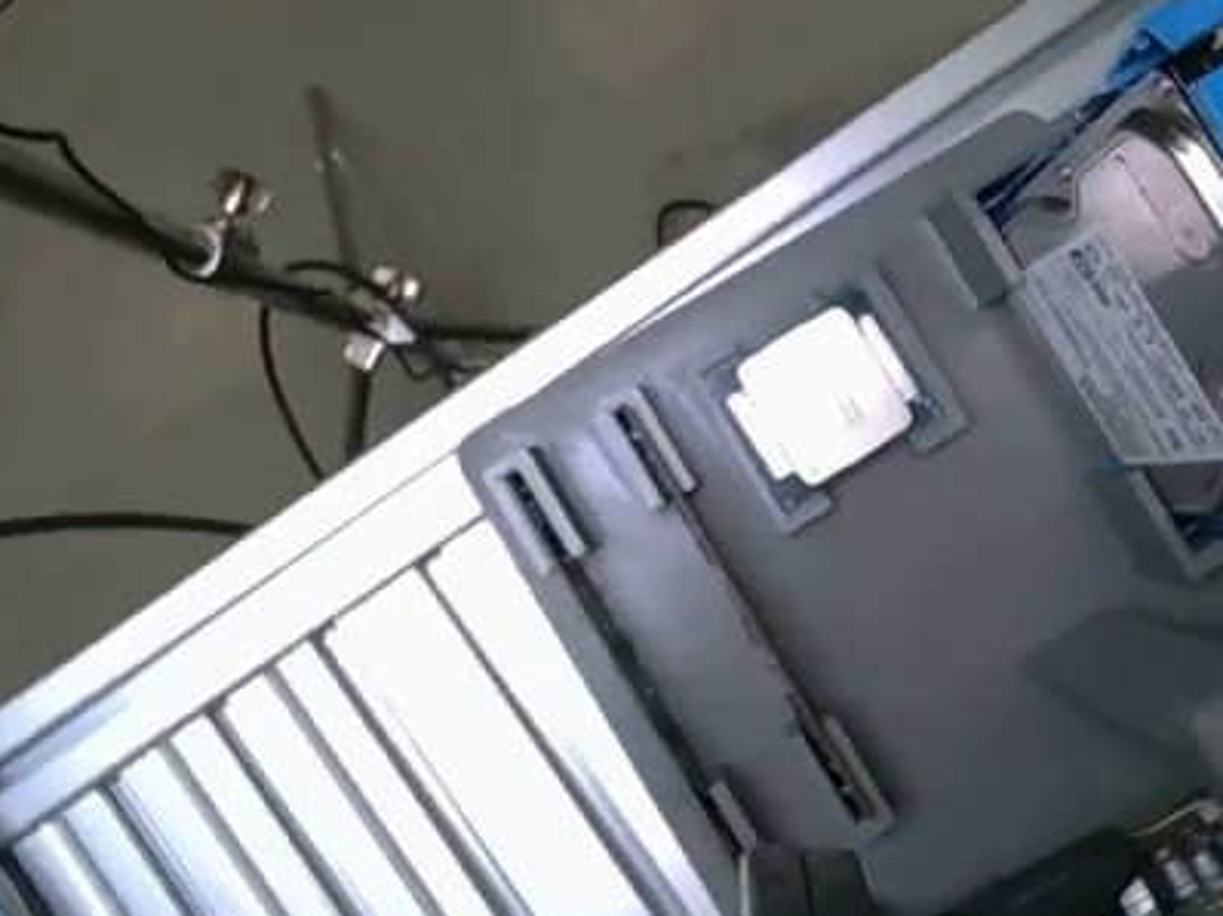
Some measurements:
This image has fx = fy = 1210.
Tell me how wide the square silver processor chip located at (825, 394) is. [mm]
~50 millimeters

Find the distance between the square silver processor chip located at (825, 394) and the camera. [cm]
~35.4 centimeters

